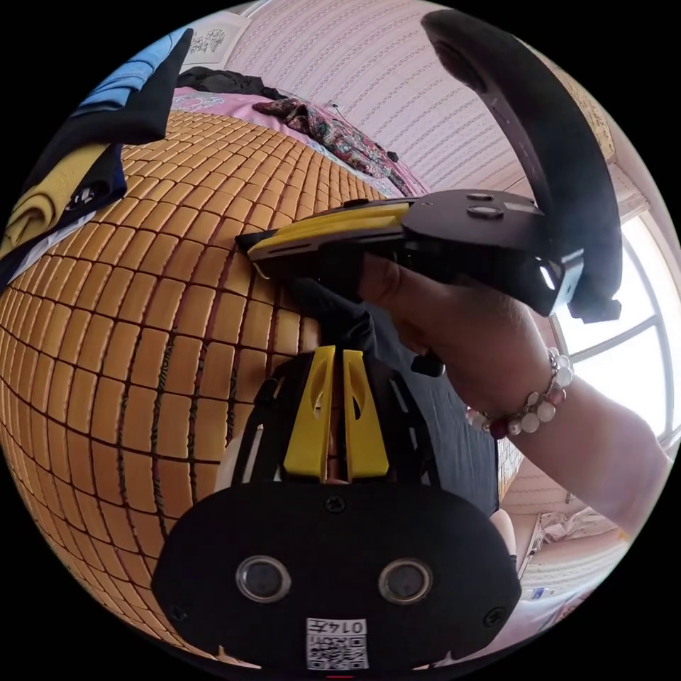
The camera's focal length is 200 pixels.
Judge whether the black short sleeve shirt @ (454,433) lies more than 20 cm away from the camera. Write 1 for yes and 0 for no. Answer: 1
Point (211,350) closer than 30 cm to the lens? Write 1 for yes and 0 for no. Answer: 1
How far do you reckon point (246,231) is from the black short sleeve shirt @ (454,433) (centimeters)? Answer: Approximately 39.8 cm
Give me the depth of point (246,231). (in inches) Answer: Approximately 6.5 in
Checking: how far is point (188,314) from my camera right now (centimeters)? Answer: Approximately 11.9 cm
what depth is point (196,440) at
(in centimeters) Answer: Approximately 9.8 cm
